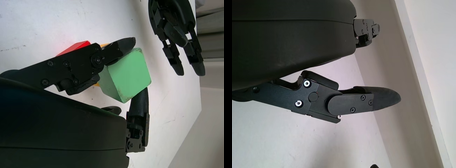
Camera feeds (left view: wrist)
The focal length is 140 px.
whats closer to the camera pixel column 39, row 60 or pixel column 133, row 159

Pixel column 39, row 60

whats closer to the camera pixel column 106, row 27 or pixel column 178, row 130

Pixel column 106, row 27

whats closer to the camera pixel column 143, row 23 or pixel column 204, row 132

Pixel column 143, row 23

